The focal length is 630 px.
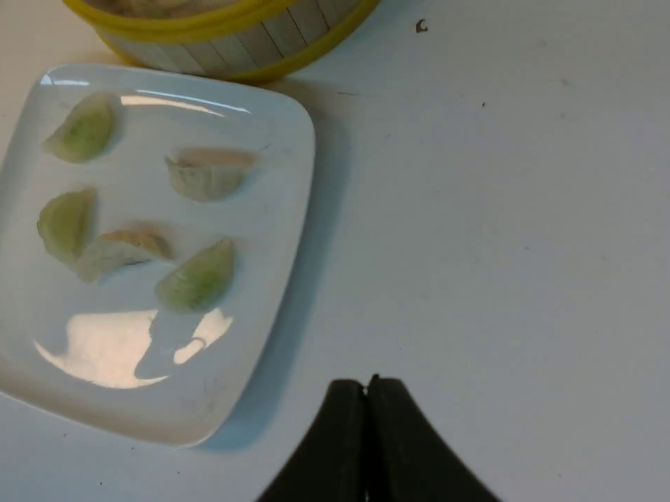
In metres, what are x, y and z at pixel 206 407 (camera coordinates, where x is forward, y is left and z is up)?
(0.383, 0.077, -0.095)

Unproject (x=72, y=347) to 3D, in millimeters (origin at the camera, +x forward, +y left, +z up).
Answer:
(421, 173, -64)

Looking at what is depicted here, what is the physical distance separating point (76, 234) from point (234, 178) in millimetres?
116

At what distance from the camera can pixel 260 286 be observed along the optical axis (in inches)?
15.58

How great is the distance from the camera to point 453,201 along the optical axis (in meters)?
0.38

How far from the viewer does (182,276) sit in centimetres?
39.1

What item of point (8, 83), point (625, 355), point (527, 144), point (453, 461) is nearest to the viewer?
point (453, 461)

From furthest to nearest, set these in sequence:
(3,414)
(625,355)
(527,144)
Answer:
(3,414)
(527,144)
(625,355)

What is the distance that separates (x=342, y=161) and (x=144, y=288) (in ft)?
0.51

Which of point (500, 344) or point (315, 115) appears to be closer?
point (500, 344)

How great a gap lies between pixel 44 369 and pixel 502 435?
0.29 meters

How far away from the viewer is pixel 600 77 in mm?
375

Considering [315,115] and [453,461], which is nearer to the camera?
[453,461]

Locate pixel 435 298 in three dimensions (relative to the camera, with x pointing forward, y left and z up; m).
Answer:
(0.367, -0.058, -0.027)

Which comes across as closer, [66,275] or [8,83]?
[66,275]

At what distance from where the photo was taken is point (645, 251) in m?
0.34

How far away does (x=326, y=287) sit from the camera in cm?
38.7

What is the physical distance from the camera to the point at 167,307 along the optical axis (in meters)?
0.40

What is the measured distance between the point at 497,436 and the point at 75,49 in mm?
414

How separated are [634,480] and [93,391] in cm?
32.0

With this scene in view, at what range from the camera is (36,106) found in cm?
46.2

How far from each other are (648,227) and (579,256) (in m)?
0.04

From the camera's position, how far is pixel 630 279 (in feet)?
1.12
